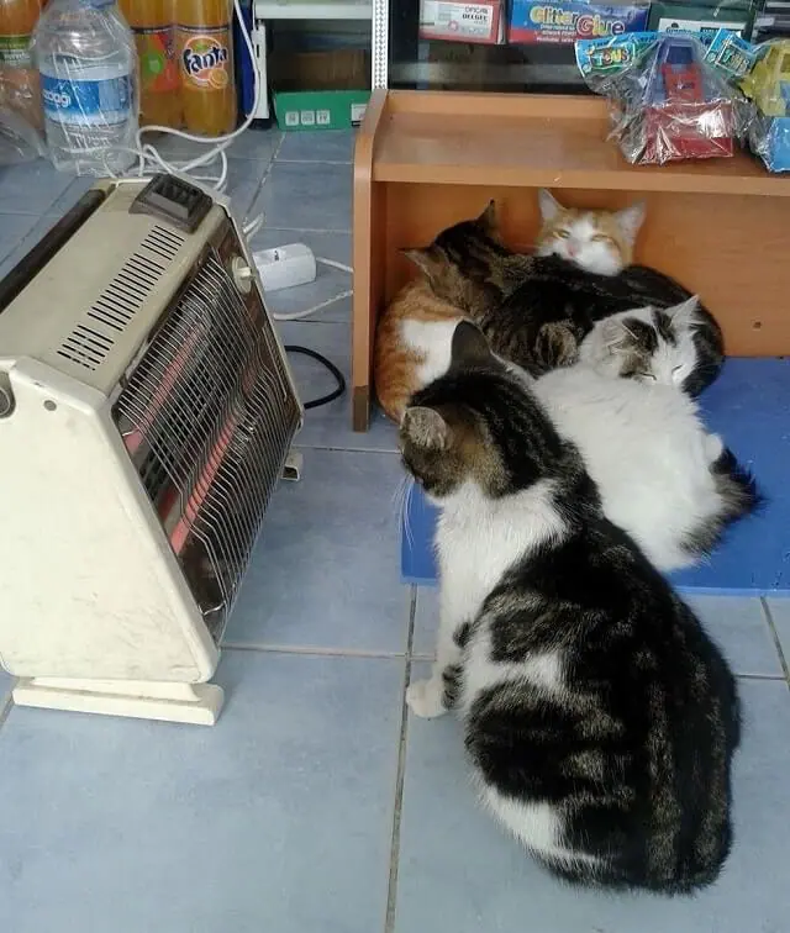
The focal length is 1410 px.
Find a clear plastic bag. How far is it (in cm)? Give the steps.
Pixel: (667, 94)
Endpoints: (577, 47), (744, 135)
Size in pixels = √((744 − 577)² + (135 − 47)²) = 189 px
Actual size ≈ 21.9 cm
Distance = focal length × actual size / size in pixels = 1410 × 21.9 / 189 = 163.4 cm
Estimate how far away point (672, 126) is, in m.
1.602
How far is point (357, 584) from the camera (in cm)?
151.2
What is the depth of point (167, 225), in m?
1.349
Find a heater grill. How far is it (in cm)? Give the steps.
Pixel: (207, 431)
Endpoints: (207, 253), (215, 634)
Size in pixels = √((215 − 207)² + (634 − 253)²) = 381 px
Actual size ≈ 36.9 cm
Distance = focal length × actual size / size in pixels = 1410 × 36.9 / 381 = 136.6 cm
